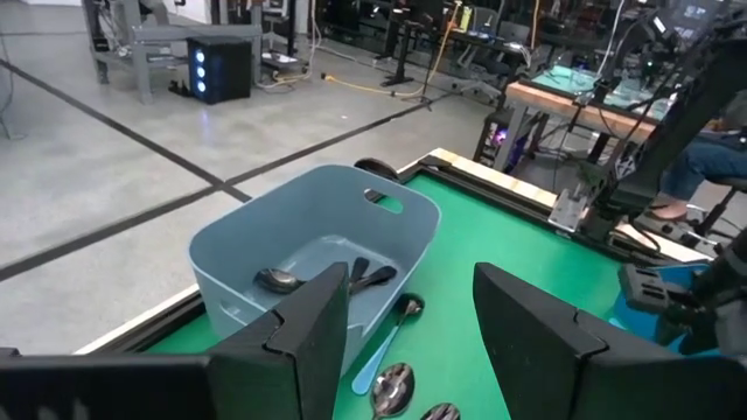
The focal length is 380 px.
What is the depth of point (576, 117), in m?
1.77
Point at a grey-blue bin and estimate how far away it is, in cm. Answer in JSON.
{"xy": [312, 225], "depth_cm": 54.2}
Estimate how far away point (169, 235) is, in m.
1.71
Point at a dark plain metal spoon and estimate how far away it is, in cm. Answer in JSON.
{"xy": [392, 391], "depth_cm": 37.0}
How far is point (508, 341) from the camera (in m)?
0.09
